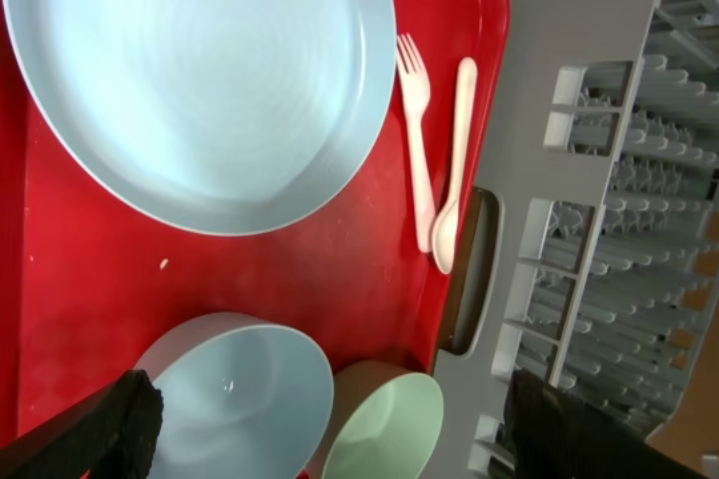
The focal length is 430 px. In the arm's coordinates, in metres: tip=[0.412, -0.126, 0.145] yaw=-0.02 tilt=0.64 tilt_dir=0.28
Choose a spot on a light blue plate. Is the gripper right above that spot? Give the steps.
Light blue plate: at (213, 100)
Where the gripper would land: (152, 237)
Gap right in the image ≈ 0.036 m
Gap up in the image ≈ 0.066 m
Image right, in the arm's axes = (cos(yaw), sin(yaw)) = (cos(-0.02), sin(-0.02)) = (1.000, -0.020)
Image up, in the arm's axes = (-sin(yaw), cos(yaw)) = (0.020, 1.000)
Move = gap right · image right + gap up · image up = 0.036 · (1.000, -0.020) + 0.066 · (0.020, 1.000) = (0.037, 0.065) m
New position = tip + move = (0.412, -0.126) + (0.037, 0.065) = (0.449, -0.061) m
Distance to move = √(0.037² + 0.065²) = 0.075 m
Lined up (within 0.02 m)? 0.075 ≥ 0.02, so no
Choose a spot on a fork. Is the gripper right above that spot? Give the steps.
Fork: at (414, 80)
Where the gripper would land: (152, 237)
Gap right in the image ≈ 0.168 m
Gap up in the image ≈ 0.082 m
Image right, in the arm's axes = (cos(yaw), sin(yaw)) = (cos(-0.02), sin(-0.02)) = (1.000, -0.020)
Image up, in the arm's axes = (-sin(yaw), cos(yaw)) = (0.020, 1.000)
Move = gap right · image right + gap up · image up = 0.168 · (1.000, -0.020) + 0.082 · (0.020, 1.000) = (0.170, 0.079) m
New position = tip + move = (0.412, -0.126) + (0.170, 0.079) = (0.582, -0.047) m
Distance to move = √(0.170² + 0.079²) = 0.187 m
Lined up (within 0.02 m)? 0.187 ≥ 0.02, so no
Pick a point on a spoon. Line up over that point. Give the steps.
Spoon: at (444, 232)
Where the gripper would land: (152, 237)
Gap right in the image ≈ 0.207 m
Gap up in the image ≈ -0.025 m
Image right, in the arm's axes = (cos(yaw), sin(yaw)) = (cos(-0.02), sin(-0.02)) = (1.000, -0.020)
Image up, in the arm's axes = (-sin(yaw), cos(yaw)) = (0.020, 1.000)
Move = gap right · image right + gap up · image up = 0.207 · (1.000, -0.020) + (-0.025) · (0.020, 1.000) = (0.206, -0.029) m
New position = tip + move = (0.412, -0.126) + (0.206, -0.029) = (0.618, -0.155) m
Distance to move = √(0.206² + (-0.029)²) = 0.208 m
Already lined up (within 0.02 m)? 0.208 ≥ 0.02, so no
